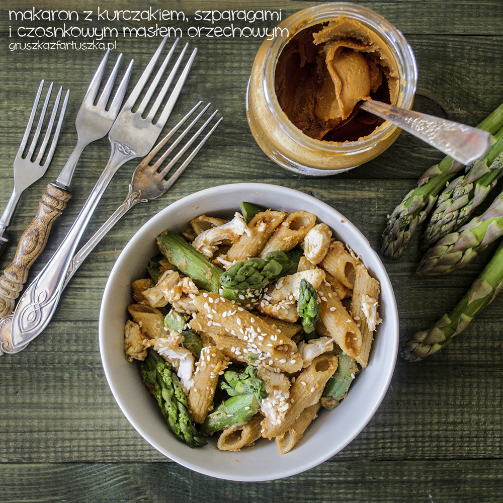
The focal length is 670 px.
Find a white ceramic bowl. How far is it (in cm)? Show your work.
Location: (262, 450)
Opposite edges: (136, 233), (343, 446)
Span in pixels = √((343 - 136)² + (446 - 233)²) = 297 px
True span ≈ 16.5 cm
Distance = focal length × true span / span in pixels = 670 × 16.5 / 297 = 37.2 cm
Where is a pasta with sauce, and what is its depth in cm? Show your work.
Location: (255, 322)
Opposite edges: (134, 300), (369, 344)
Span in pixels = √((369 - 134)² + (344 - 300)²) = 239 px
True span ≈ 13.4 cm
Distance = focal length × true span / span in pixels = 670 × 13.4 / 239 = 37.6 cm
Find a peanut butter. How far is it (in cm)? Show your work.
Location: (335, 79)
Opposite edges: (302, 130), (368, 29)
Span in pixels = √((368 - 302)² + (130 - 29)²) = 121 px
True span ≈ 6.7 cm
Distance = focal length × true span / span in pixels = 670 × 6.7 / 121 = 37.1 cm
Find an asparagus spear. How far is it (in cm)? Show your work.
Location: (170, 398)
Opposite edges: (147, 349), (194, 446)
Span in pixels = √((194 - 147)² + (446 - 349)²) = 108 px
True span ≈ 6.1 cm
Distance = focal length × true span / span in pixels = 670 × 6.1 / 108 = 37.8 cm
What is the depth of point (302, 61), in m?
0.377
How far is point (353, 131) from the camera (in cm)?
38.7
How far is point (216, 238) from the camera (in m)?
0.386
